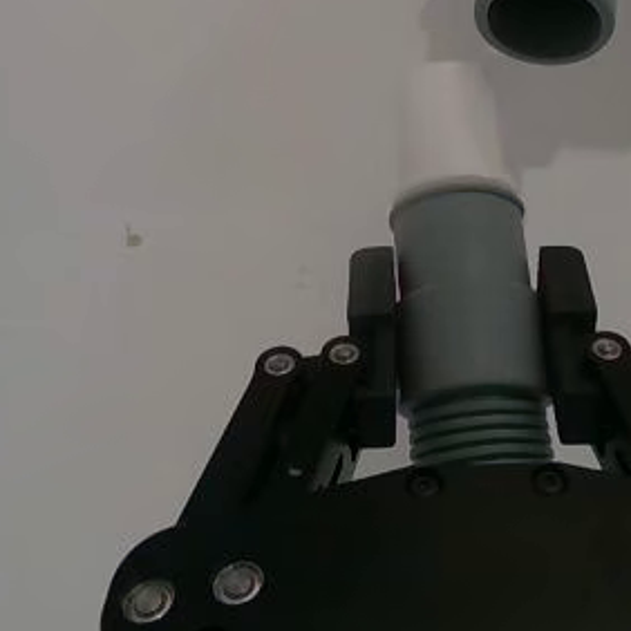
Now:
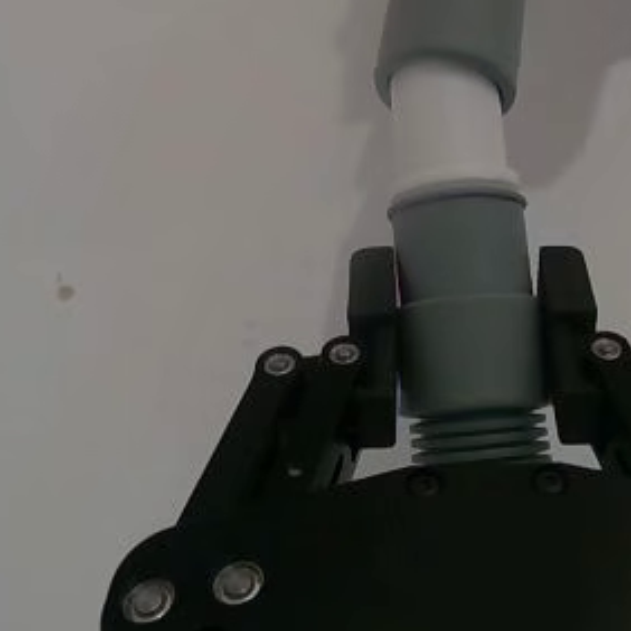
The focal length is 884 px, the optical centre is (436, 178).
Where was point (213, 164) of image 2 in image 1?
[275, 128]
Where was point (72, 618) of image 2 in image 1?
[145, 525]
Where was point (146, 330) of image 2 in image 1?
[212, 275]
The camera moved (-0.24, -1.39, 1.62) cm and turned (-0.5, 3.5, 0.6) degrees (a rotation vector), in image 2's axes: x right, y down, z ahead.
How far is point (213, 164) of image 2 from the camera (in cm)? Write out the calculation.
Match in image 1: (275, 128)
Lens distortion: small
Corrected for the turn = (275, 128) rotated by (0.5, -3.5, -0.6) degrees = (218, 122)
Parallax in y = 122 − 164 = -42 px
Pixels from centre = 122 − 178 = -56 px
Depth = (focal length × move down − pixels from centre × move ahead) / parallax = (884 × (-1.39) − (-56) × 1.62) / (-42) = (-1228.76 − (-90.72)) / (-42) = -1138.04 / (-42) = 27.1 cm
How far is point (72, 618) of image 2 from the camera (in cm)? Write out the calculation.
Match in image 1: (145, 525)
Lens distortion: too large to triangulate
Depth by eye ≈ 19.0 cm
